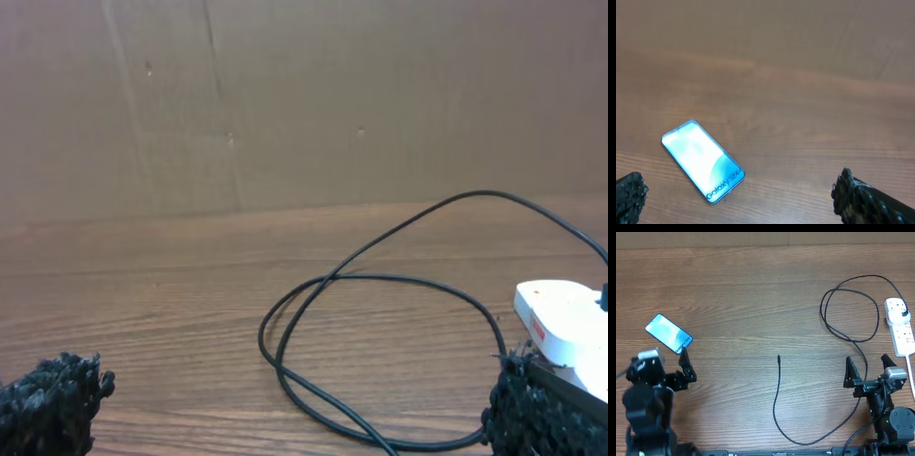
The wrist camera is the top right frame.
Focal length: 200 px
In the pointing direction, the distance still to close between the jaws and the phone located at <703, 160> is 0.205 metres.
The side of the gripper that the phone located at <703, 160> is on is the left.
